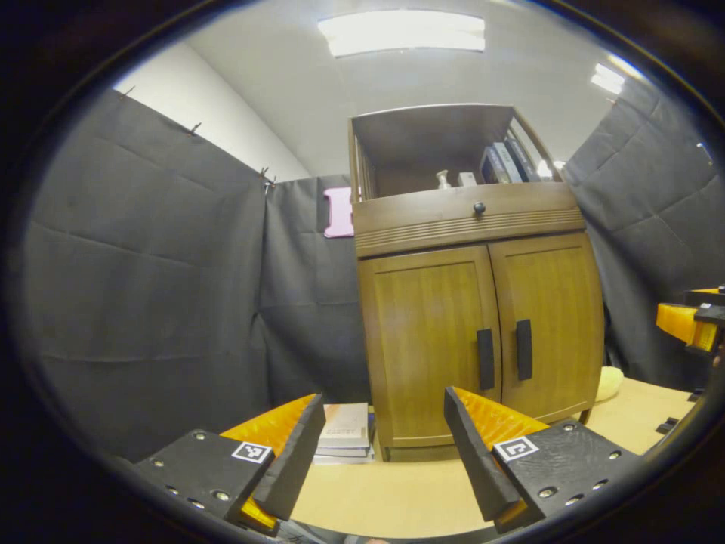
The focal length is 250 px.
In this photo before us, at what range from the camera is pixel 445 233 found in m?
0.547

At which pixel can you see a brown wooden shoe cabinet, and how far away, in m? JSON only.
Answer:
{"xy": [473, 317], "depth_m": 0.508}

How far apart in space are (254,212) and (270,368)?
109.8 cm

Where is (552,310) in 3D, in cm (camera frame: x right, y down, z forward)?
(47.2, 10.7, 46.1)

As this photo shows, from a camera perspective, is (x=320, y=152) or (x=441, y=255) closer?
(x=441, y=255)

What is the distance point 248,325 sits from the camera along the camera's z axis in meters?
1.129

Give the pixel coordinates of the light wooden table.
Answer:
(381, 499)

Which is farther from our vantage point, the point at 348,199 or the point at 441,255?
the point at 348,199

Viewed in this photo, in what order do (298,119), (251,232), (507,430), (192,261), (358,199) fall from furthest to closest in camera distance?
(298,119)
(251,232)
(192,261)
(358,199)
(507,430)

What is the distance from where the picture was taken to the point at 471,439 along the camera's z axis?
3.17 inches

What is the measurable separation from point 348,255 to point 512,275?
0.959 metres

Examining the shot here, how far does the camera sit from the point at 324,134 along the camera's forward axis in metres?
2.417

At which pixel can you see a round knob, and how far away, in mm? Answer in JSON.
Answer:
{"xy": [479, 206], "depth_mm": 522}

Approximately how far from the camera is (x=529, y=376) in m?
0.428

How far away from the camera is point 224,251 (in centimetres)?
113.2

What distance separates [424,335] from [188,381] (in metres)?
0.929

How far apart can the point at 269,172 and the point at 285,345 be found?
164.6 centimetres

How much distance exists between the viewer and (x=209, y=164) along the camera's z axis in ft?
3.663

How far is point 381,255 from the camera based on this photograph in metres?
0.587

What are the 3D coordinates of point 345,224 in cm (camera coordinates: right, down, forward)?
(-10.5, -32.3, 143.2)
